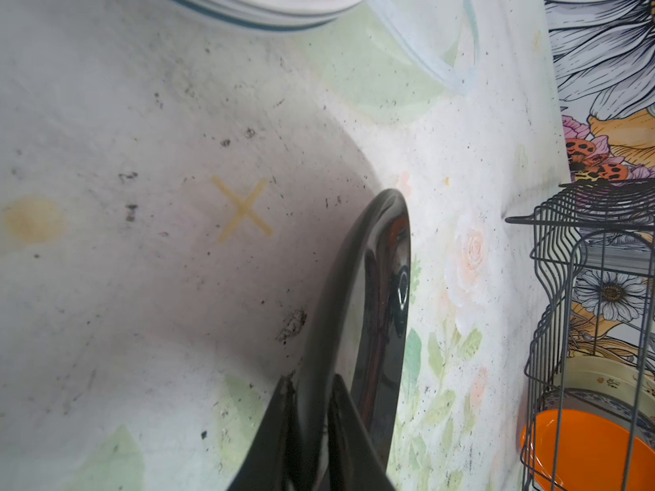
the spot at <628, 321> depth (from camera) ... 663 millimetres
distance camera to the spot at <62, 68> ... 73 millimetres
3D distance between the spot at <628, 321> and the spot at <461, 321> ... 672 millimetres
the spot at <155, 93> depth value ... 88 millimetres
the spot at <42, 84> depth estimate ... 70 millimetres
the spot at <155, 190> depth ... 91 millimetres
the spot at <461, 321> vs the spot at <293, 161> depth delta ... 147 millimetres
